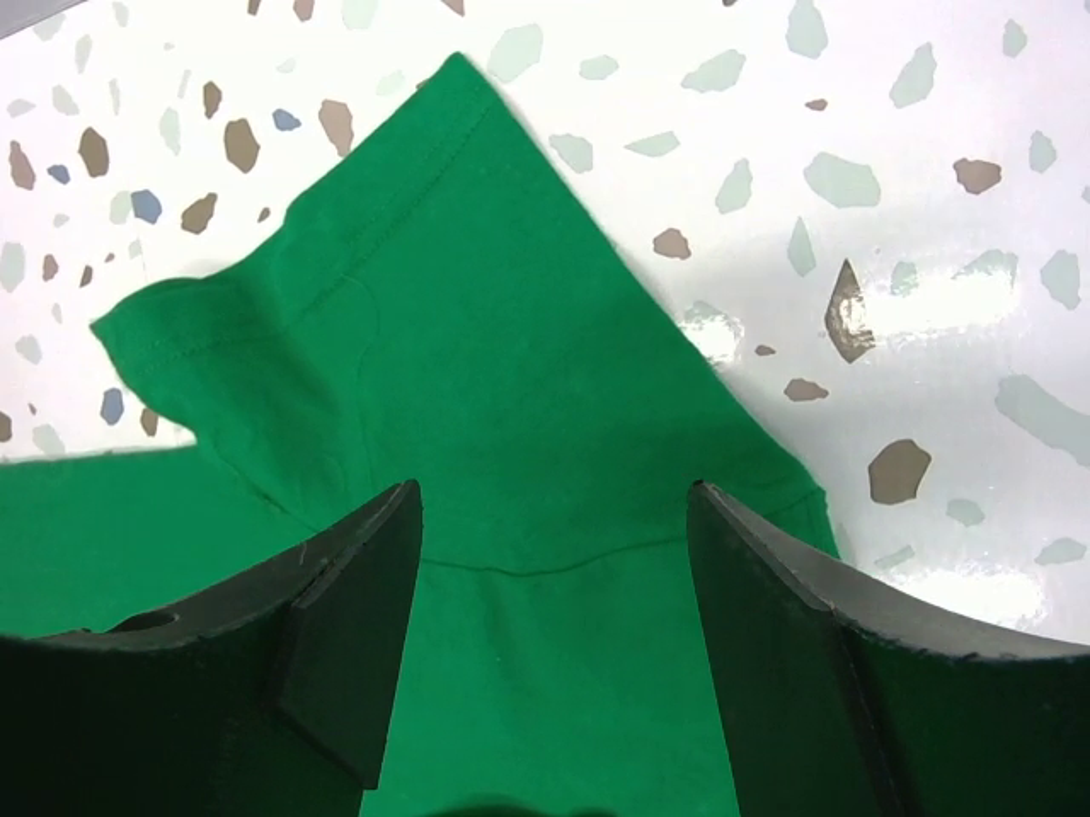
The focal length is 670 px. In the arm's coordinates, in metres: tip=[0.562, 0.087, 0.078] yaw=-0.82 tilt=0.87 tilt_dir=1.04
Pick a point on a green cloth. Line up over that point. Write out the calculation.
Green cloth: at (436, 324)
Where the gripper would land: (616, 468)
Gap right in the picture: about -0.058 m
Gap up in the picture: about 0.045 m
Picture right, in the arm's axes = (cos(yaw), sin(yaw)) = (cos(-0.82), sin(-0.82)) = (0.682, -0.731)
Picture up, in the arm's axes = (-sin(yaw), cos(yaw)) = (0.731, 0.682)
Move = gap right * picture right + gap up * picture up = -0.058 * (0.682, -0.731) + 0.045 * (0.731, 0.682) = (-0.007, 0.073) m
New position = tip + move = (0.562, 0.087) + (-0.007, 0.073) = (0.555, 0.160) m
Length of the move = sqrt((-0.007)^2 + 0.073^2) = 0.073 m
Lined up to begin with (within 0.02 m)? 0.073 >= 0.02, so no
